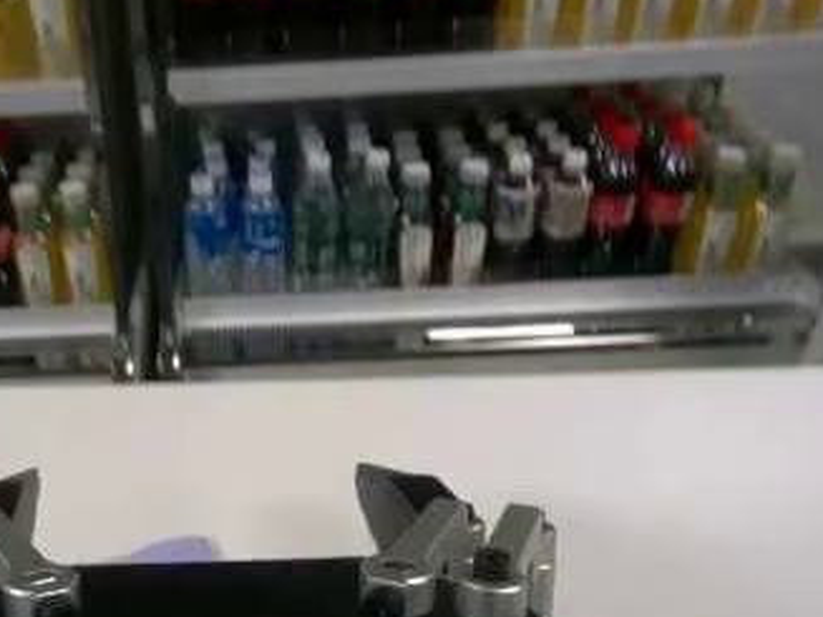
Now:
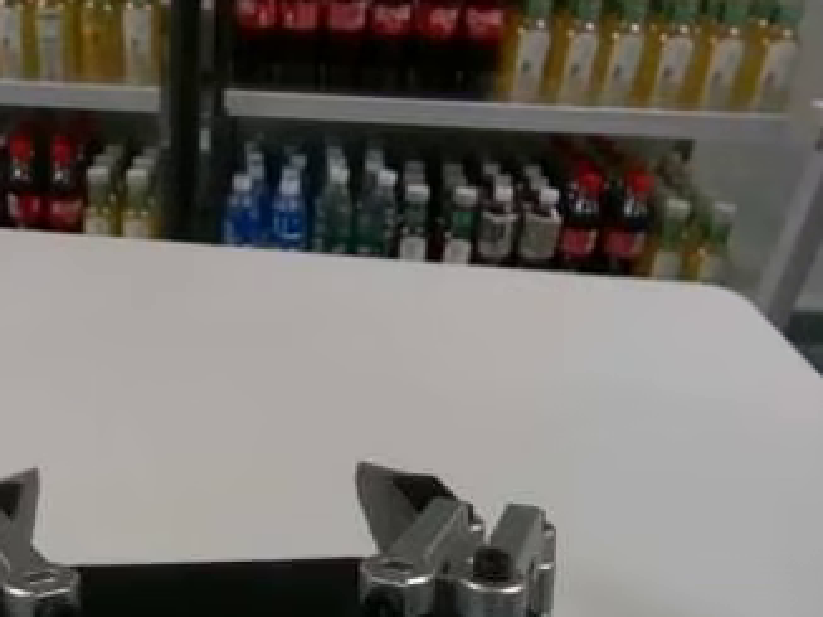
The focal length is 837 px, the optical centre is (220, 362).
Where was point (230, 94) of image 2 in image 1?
[174, 78]
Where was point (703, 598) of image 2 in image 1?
out of view
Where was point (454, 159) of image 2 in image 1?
[449, 122]
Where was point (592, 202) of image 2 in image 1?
[628, 162]
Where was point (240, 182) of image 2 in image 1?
[199, 183]
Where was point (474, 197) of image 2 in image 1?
[485, 172]
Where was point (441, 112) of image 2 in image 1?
[439, 73]
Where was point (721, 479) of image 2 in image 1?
out of view
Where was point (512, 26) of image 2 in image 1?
out of view
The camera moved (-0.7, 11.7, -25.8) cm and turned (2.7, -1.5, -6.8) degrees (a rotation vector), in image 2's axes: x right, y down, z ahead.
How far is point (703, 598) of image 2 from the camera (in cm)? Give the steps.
Same point in image 1: out of view, so can't triangulate
Depth ≈ 35.0 cm
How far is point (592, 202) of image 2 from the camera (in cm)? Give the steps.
Same point in image 1: (628, 162)
Lens distortion: small
Without the rotation = (628, 162) rotated by (-2.7, 1.5, 6.8) degrees = (670, 252)
Parallax in x = 670 - 592 = 78 px
Pixels from centre = 670 - 220 = 450 px
Depth = (focal length · move right - pixels from centre · move ahead) / parallax = (837 · (-0.7) - 450 · (-25.8)) / 78 = (-585.9 - (-11610)) / 78 = 11024.1 / 78 = 141.3 cm
